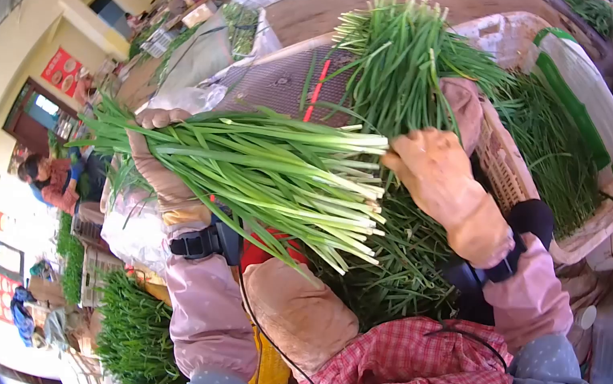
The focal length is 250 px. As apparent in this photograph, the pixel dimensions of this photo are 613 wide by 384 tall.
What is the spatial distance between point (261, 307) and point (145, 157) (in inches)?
12.25

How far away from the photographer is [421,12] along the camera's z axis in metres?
0.423

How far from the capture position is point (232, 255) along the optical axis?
31.3cm

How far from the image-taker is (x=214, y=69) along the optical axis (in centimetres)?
88.2

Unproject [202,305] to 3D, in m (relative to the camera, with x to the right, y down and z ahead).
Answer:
(-0.131, 0.145, 0.268)

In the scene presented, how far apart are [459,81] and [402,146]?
1.066 feet

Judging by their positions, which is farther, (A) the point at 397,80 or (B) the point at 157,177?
(A) the point at 397,80

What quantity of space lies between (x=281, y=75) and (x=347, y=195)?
1.784 ft

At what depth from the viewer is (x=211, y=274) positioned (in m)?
0.285

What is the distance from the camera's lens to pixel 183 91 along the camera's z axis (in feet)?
2.560

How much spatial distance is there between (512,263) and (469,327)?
0.200m

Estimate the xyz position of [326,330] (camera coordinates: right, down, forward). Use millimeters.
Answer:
(35, 258, 407)

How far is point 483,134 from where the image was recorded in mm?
505

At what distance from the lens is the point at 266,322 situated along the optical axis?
1.326ft

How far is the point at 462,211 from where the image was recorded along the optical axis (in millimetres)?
217

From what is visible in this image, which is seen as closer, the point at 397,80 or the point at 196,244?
the point at 196,244

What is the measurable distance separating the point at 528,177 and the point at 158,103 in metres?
1.050

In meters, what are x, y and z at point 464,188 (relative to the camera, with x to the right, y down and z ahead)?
(0.162, -0.001, 0.216)

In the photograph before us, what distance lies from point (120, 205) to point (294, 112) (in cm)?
66.1

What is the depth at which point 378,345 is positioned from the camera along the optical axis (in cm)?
32.1
